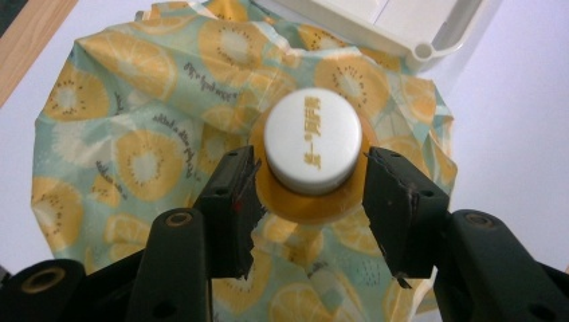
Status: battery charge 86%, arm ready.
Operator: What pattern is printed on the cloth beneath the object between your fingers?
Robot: Yellow-orange fruit slices
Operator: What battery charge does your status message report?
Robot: The battery charge is reported as 86%.
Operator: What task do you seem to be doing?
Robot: I seem to be grasping or placing a white-capped bottle on a patterned cloth.
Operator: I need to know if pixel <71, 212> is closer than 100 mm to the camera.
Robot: No
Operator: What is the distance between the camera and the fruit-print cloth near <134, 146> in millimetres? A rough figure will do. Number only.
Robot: 187
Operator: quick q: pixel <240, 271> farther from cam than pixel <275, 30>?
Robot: No
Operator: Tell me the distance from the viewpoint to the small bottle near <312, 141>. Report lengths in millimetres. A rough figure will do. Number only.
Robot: 76
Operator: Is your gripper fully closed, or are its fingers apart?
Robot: Fingers apart, around the white-topped object
